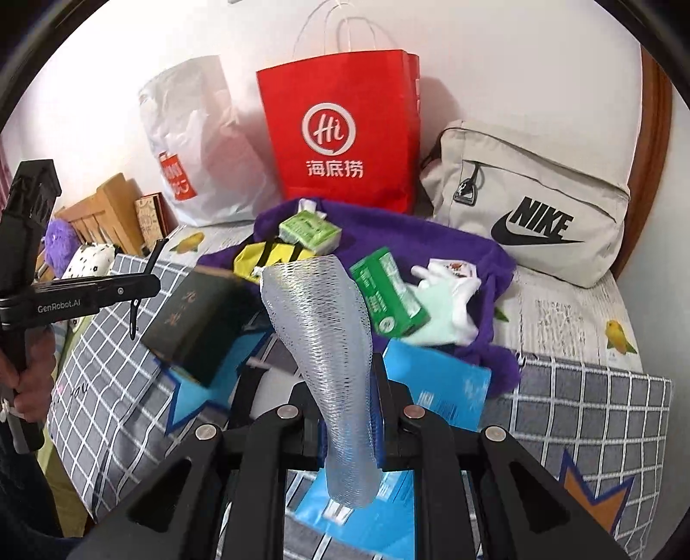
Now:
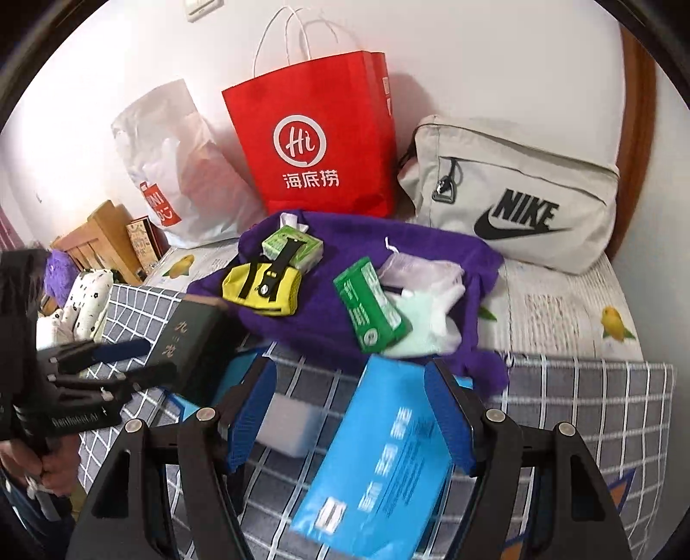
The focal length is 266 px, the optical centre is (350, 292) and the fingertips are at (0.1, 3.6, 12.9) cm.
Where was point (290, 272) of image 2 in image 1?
[306, 254]
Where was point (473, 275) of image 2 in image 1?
[489, 274]
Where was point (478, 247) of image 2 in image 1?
[494, 249]
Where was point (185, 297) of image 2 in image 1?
[195, 269]
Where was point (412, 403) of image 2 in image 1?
[433, 387]
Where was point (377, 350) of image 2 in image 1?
[395, 336]
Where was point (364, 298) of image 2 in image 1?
[381, 286]
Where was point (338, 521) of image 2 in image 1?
[350, 511]
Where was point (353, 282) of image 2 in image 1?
[371, 271]
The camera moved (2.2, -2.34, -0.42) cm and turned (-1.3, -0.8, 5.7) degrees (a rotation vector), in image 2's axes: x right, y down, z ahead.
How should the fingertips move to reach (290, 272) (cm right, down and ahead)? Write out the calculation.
Same point in image 1: (306, 254)
Lens distortion: small
With the camera's turn undone = (306, 254) rotated by (1.3, 0.8, -5.7) degrees = (306, 252)
Shift in y = 252 − 272 = -20 px
Pixels from centre = 252 − 292 = -40 px
Depth = (focal length × move down − pixels from centre × move ahead) ÷ shift = (266 × (-2.34) − (-40) × (-0.42)) ÷ (-20) = (-622.44 − 16.8) ÷ (-20) = -639.24 ÷ (-20) = 32.0 cm
Right of the camera ≈ -7.4 cm
Down from the camera ≈ -2.6 cm
From the fingertips = (right, down, depth) − fingertips = (-7.4, -2.6, 32.0) − (0.1, 3.6, 12.9) = (-7.5, -6.2, 19.1) cm
Between the fingers? no
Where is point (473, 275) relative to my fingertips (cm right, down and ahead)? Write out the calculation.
Same point in image 1: (489, 274)
Lens distortion: too large to triangulate
Estimated depth ≈ 27.8 cm
Right of the camera ≈ 13.9 cm
Down from the camera ≈ -2.0 cm
From the fingertips = (right, down, depth) − fingertips = (13.9, -2.0, 27.8) − (0.1, 3.6, 12.9) = (13.8, -5.6, 14.9) cm
Between the fingers? no
